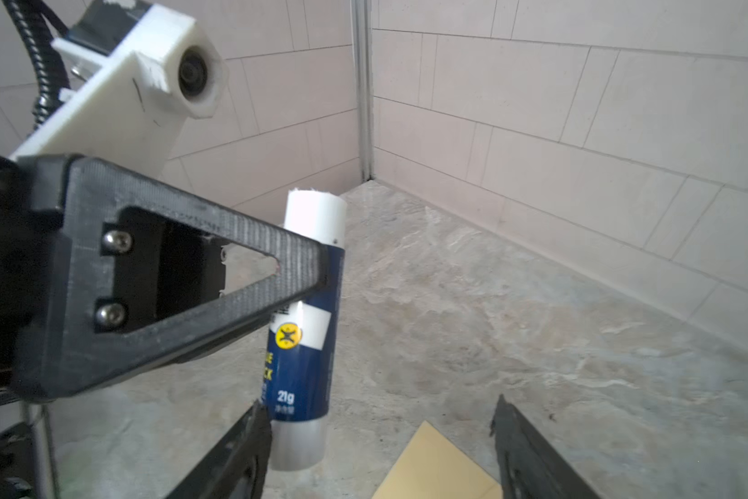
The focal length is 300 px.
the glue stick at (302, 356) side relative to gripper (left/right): left
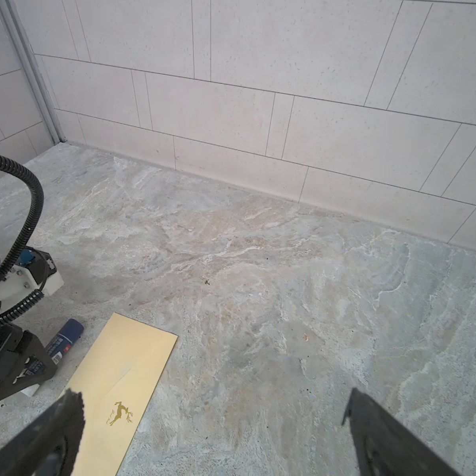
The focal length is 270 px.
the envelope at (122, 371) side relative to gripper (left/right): left
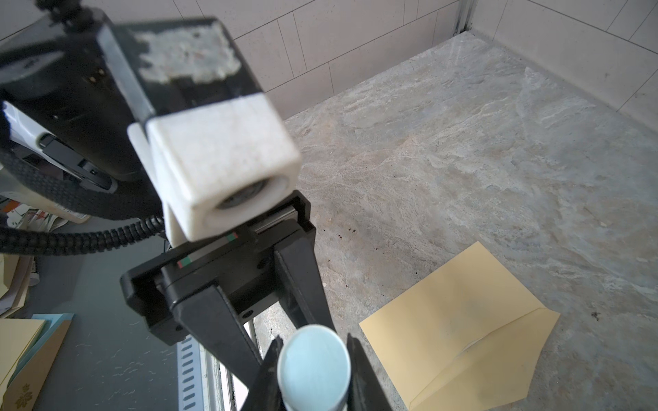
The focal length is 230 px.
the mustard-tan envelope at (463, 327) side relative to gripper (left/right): right
